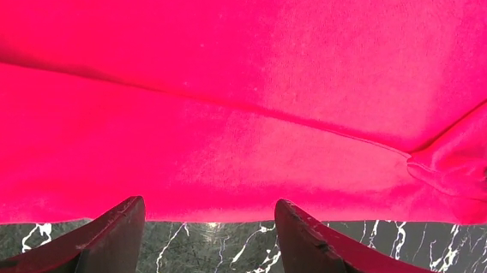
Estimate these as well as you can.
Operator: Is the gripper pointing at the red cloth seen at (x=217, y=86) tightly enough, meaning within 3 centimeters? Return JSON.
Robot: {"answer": true}
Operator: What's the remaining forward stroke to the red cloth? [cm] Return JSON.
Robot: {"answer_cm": 11}
